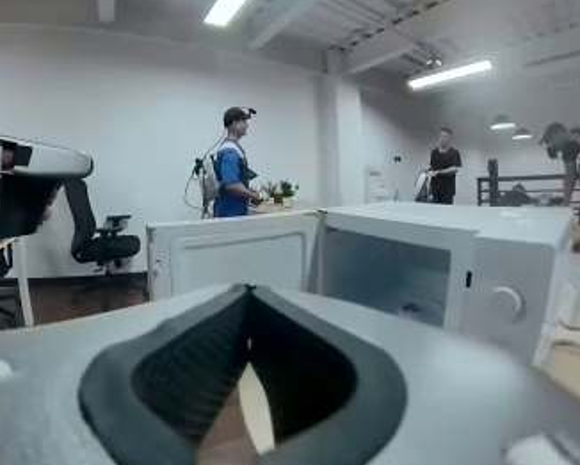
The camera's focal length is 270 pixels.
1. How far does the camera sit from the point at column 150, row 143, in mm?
2373 mm
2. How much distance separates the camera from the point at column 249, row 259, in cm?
52.1 cm
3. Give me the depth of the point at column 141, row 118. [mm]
2261 mm
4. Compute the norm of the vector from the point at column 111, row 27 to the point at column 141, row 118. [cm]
104.6 cm
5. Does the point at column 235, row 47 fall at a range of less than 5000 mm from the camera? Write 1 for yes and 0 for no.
1
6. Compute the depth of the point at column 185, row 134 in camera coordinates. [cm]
255.4 cm
